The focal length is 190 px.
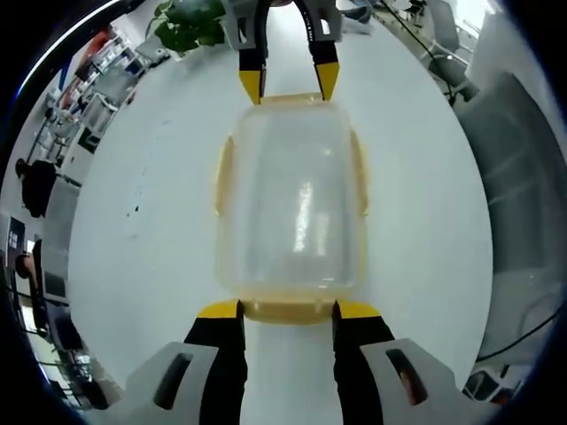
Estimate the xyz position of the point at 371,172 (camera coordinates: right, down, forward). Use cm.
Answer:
(10.0, -4.9, 20.6)

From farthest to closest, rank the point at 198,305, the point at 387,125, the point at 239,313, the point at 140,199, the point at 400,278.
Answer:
the point at 140,199 > the point at 387,125 > the point at 198,305 > the point at 400,278 > the point at 239,313

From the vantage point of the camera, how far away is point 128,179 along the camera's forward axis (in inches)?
11.71

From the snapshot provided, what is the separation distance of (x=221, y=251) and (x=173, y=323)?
0.139 m

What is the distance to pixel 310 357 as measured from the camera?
0.157 m

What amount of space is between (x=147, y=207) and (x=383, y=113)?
0.409 meters

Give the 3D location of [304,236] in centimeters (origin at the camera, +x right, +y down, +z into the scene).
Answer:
(1.6, 2.4, 18.6)

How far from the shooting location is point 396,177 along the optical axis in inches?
7.82

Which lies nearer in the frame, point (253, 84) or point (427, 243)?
point (253, 84)

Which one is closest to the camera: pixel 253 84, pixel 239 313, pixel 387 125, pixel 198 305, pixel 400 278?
pixel 239 313

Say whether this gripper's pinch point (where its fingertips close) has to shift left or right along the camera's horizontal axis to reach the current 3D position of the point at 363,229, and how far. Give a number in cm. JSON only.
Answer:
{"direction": "right", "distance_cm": 8.1}

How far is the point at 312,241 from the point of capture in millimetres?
183

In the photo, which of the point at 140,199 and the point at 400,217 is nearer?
the point at 400,217

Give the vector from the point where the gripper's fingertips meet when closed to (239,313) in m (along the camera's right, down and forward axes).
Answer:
(-0.024, 0.004, -0.036)

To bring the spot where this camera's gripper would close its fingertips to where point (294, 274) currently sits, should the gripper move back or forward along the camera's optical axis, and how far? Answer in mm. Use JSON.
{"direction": "forward", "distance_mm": 53}

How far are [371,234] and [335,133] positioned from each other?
122mm

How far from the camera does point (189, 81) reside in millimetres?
372

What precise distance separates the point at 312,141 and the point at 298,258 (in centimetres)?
13.0

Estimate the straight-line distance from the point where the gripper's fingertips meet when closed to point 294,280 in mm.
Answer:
54

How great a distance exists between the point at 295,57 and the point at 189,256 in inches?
17.06

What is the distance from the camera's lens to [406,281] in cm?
16.4

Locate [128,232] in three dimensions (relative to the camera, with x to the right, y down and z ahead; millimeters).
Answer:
(-293, 35, 252)

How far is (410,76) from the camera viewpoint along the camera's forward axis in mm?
248

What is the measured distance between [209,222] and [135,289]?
193 mm

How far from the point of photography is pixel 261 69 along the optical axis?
0.133 m

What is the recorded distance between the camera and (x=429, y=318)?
144 millimetres

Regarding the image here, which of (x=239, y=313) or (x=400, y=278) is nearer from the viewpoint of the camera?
(x=239, y=313)
